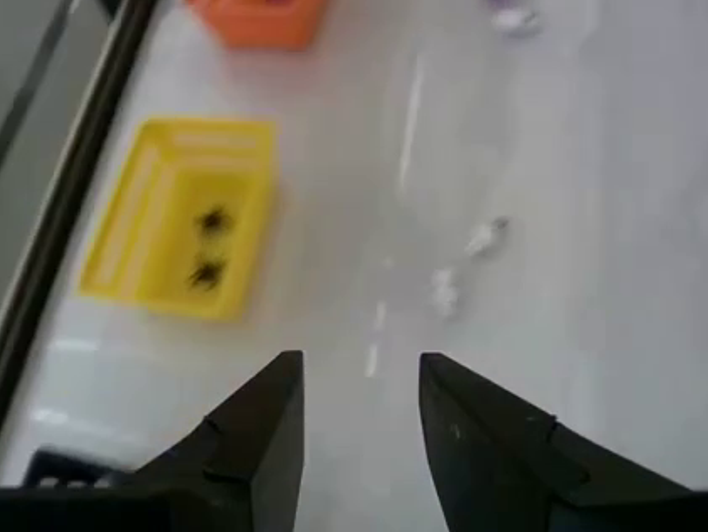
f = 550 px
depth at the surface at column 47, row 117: 1.689 metres
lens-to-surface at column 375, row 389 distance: 0.364 metres
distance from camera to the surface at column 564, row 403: 0.346 metres
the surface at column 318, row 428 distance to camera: 0.358 metres
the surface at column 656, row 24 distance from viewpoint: 0.451 metres
